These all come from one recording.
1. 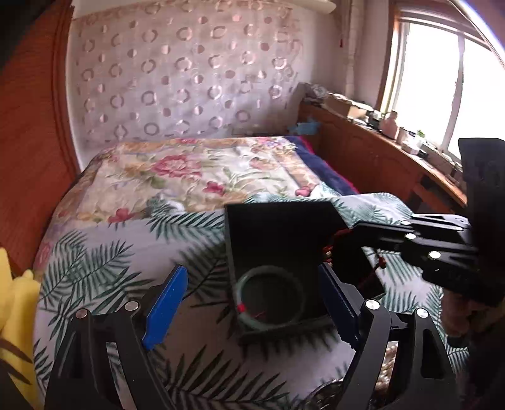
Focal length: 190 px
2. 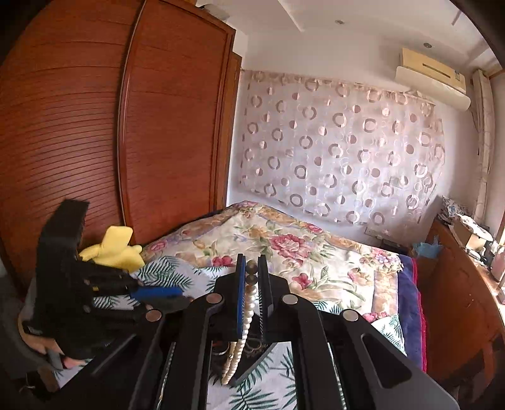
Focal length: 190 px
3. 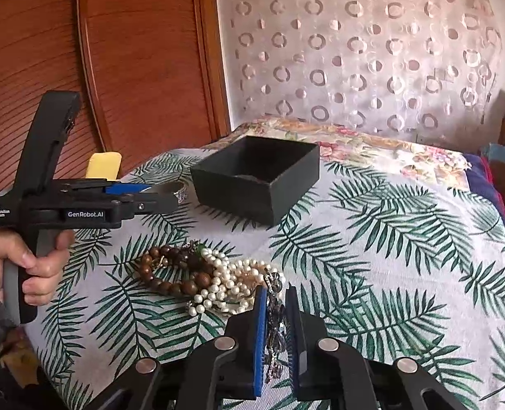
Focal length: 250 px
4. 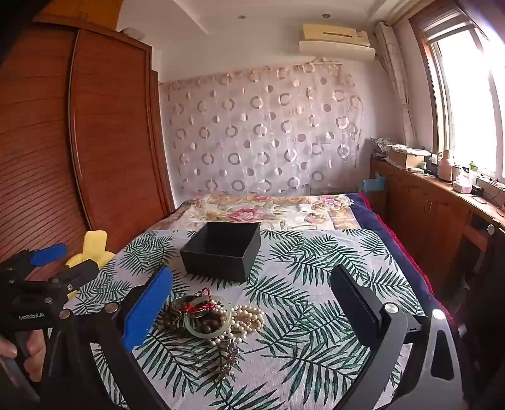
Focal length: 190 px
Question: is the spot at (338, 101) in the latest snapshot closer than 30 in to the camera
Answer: No.

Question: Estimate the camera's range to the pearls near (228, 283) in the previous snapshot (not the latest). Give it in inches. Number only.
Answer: 8.5

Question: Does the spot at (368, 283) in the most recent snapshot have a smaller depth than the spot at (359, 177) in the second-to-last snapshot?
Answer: Yes.

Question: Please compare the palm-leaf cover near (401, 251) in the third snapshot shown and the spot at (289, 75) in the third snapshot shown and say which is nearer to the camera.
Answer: palm-leaf cover near (401, 251) in the third snapshot shown

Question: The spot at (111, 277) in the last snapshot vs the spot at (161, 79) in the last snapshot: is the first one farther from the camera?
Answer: No.

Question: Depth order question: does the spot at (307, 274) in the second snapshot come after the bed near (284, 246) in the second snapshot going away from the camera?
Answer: No.

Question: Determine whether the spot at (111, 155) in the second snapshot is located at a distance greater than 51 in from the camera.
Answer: No.

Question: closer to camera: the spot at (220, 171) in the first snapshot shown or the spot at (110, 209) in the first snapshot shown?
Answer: spot at (110, 209) in the first snapshot shown

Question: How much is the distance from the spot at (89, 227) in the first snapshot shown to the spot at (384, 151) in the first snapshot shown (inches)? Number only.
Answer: 61.8

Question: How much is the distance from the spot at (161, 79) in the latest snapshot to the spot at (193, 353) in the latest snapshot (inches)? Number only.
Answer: 109.3

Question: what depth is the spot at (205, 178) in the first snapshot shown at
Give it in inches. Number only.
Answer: 33.4

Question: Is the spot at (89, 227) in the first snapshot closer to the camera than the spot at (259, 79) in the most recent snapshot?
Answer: Yes.

